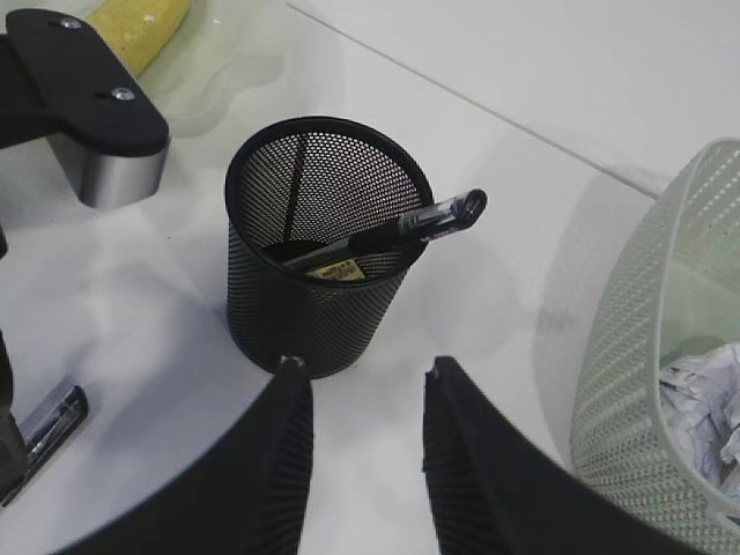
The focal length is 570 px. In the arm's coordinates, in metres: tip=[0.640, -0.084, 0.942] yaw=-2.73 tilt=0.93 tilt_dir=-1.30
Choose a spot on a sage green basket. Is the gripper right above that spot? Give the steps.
Sage green basket: at (648, 383)
Where the gripper would land: (298, 477)
Error right in the picture: about 0.127 m
Error up in the picture: about 0.024 m
Picture right, in the arm's axes = (cos(yaw), sin(yaw)) = (cos(-2.73), sin(-2.73)) = (-0.916, -0.400)
Picture up, in the arm's axes = (-sin(yaw), cos(yaw)) = (0.400, -0.916)
Move = error right * picture right + error up * picture up = 0.127 * (-0.916, -0.400) + 0.024 * (0.400, -0.916) = (-0.107, -0.073) m
New position = tip + move = (0.640, -0.084) + (-0.107, -0.073) = (0.533, -0.157) m
Distance to move = sqrt((-0.107)^2 + (-0.073)^2) = 0.130 m
Lined up (within 0.02 m)? 0.130 >= 0.02, so no
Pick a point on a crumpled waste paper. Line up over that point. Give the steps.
Crumpled waste paper: at (705, 399)
Where the gripper would land: (298, 477)
Error right in the picture: about 0.203 m
Error up in the picture: about 0.035 m
Picture right, in the arm's axes = (cos(yaw), sin(yaw)) = (cos(-2.73), sin(-2.73)) = (-0.916, -0.400)
Picture up, in the arm's axes = (-sin(yaw), cos(yaw)) = (0.400, -0.916)
Move = error right * picture right + error up * picture up = 0.203 * (-0.916, -0.400) + 0.035 * (0.400, -0.916) = (-0.172, -0.113) m
New position = tip + move = (0.640, -0.084) + (-0.172, -0.113) = (0.468, -0.197) m
Distance to move = sqrt((-0.172)^2 + (-0.113)^2) = 0.206 m
Lined up already (within 0.02 m)? 0.206 >= 0.02, so no
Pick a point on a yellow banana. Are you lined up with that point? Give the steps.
Yellow banana: at (141, 24)
Where the gripper would land: (298, 477)
Error right in the picture: about -0.106 m
Error up in the picture: about 0.256 m
Picture right, in the arm's axes = (cos(yaw), sin(yaw)) = (cos(-2.73), sin(-2.73)) = (-0.916, -0.400)
Picture up, in the arm's axes = (-sin(yaw), cos(yaw)) = (0.400, -0.916)
Move = error right * picture right + error up * picture up = -0.106 * (-0.916, -0.400) + 0.256 * (0.400, -0.916) = (0.199, -0.192) m
New position = tip + move = (0.640, -0.084) + (0.199, -0.192) = (0.839, -0.276) m
Distance to move = sqrt(0.199^2 + (-0.192)^2) = 0.277 m
Lined up (within 0.02 m)? 0.277 >= 0.02, so no
